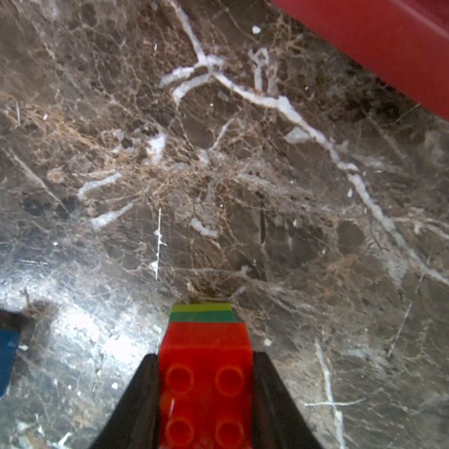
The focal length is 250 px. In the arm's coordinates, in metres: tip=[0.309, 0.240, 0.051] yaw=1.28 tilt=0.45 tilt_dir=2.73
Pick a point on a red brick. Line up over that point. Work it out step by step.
Red brick: at (205, 372)
Spot straight below the gripper: (208, 366)
Error right in the picture ≈ -0.001 m
Error up in the picture ≈ 0.005 m, ignoring height (the point only appears below the landing spot because of the viewpoint)
Picture right, in the arm's axes = (cos(yaw), sin(yaw)) = (cos(1.28), sin(1.28)) = (0.287, 0.958)
Picture up, in the arm's axes = (-sin(yaw), cos(yaw)) = (-0.958, 0.287)
Move = error right * picture right + error up * picture up = -0.001 * (0.287, 0.958) + 0.005 * (-0.958, 0.287) = (-0.005, 0.000) m
New position = tip + move = (0.309, 0.240) + (-0.005, 0.000) = (0.304, 0.240) m
Distance to move = sqrt((-0.005)^2 + 0.000^2) = 0.005 m
Lined up before moving (within 0.02 m)? 0.005 < 0.02, so yes
